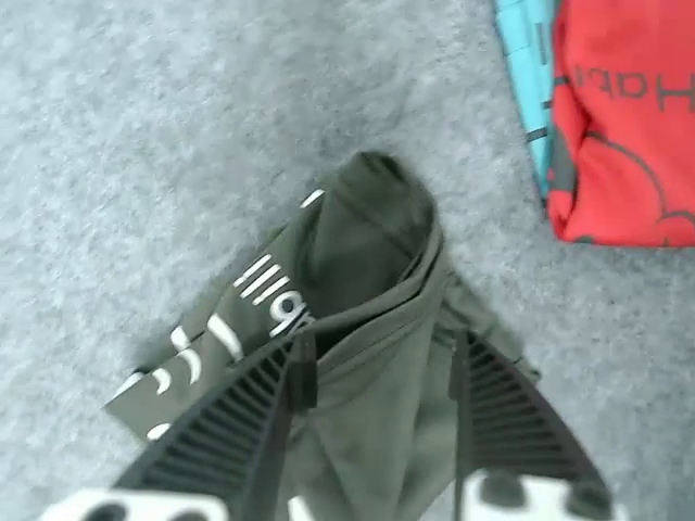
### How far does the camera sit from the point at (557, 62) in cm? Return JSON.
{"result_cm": 18.8}

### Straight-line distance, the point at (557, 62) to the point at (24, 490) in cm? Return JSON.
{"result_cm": 28.9}

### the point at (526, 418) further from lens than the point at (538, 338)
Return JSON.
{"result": false}

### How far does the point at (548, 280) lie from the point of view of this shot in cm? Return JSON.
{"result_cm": 20.6}

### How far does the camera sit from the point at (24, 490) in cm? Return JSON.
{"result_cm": 22.2}

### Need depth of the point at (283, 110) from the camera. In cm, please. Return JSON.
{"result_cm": 19.1}

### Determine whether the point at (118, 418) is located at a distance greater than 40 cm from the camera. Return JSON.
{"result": false}

